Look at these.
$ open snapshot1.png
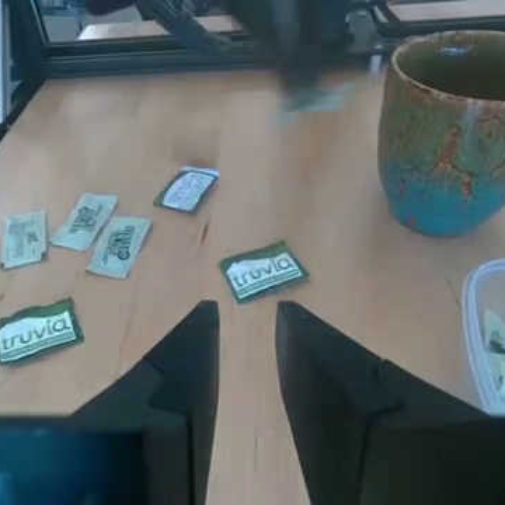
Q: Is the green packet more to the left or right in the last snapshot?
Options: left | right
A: left
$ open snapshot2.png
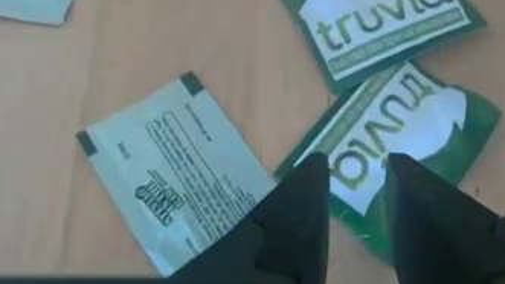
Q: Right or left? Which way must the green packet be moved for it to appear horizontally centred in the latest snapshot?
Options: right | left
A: left
